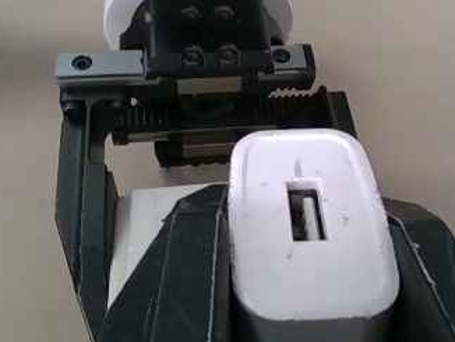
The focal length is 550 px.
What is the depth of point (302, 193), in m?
0.085
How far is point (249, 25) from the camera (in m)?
0.168
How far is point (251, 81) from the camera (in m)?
0.167
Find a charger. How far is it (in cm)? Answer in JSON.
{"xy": [304, 239], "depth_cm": 7.9}
